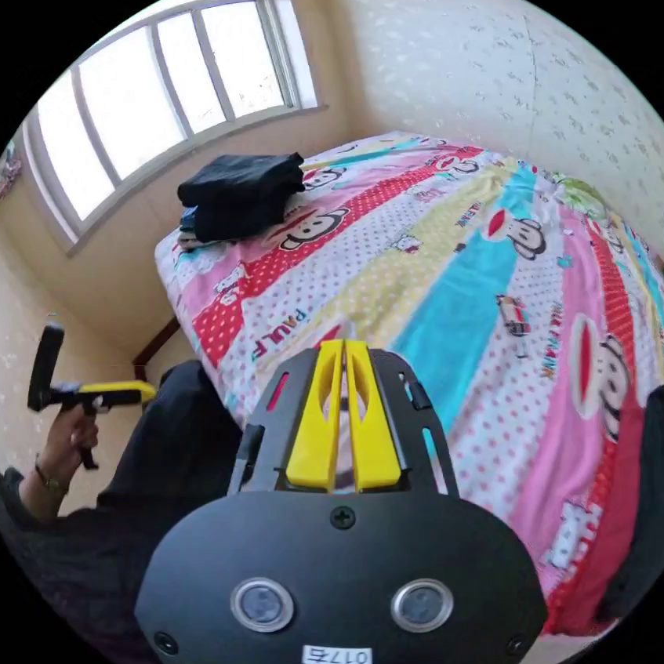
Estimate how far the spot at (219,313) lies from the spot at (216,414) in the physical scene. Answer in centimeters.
Around 19 centimeters.
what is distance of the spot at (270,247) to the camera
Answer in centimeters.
The spot at (270,247) sits about 54 centimeters away.
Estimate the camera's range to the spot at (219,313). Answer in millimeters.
Approximately 411 millimeters.
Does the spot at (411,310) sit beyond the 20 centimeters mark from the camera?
yes
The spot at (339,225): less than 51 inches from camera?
yes
